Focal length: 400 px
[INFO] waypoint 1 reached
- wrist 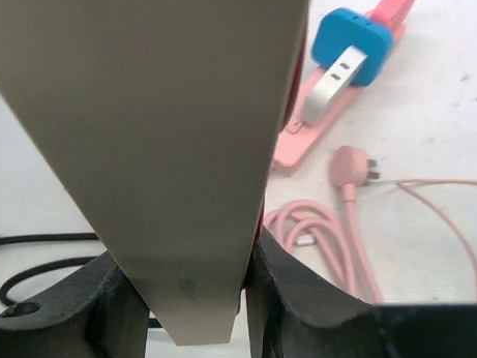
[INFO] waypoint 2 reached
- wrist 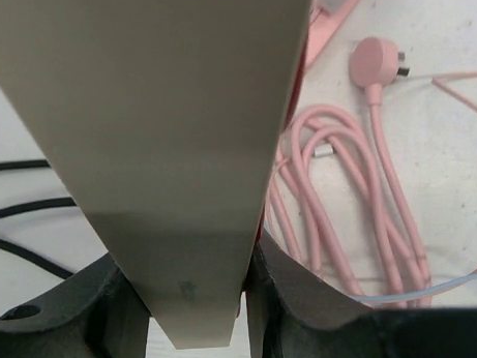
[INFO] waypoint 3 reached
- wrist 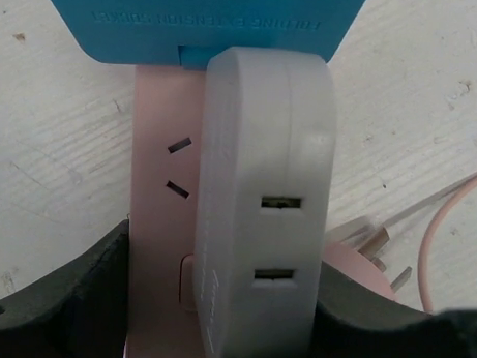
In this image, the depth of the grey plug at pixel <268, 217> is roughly 7.2 centimetres.
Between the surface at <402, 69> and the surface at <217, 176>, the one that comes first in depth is the surface at <217, 176>.
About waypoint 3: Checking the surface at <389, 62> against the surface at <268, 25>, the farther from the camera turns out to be the surface at <389, 62>.
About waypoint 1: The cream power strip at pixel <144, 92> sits 4.8 centimetres from the camera.
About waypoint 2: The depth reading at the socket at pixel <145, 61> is 4.5 centimetres.
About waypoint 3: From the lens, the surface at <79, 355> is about 8.0 centimetres away.
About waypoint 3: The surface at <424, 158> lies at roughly 16.1 centimetres from the camera.
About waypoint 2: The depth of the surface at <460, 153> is 30.5 centimetres.
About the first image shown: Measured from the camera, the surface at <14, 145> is 41.3 centimetres away.
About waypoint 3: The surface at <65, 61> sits 14.3 centimetres from the camera.
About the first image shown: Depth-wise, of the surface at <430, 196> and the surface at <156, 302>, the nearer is the surface at <156, 302>.
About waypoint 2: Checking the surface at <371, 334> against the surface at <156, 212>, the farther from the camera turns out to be the surface at <156, 212>.
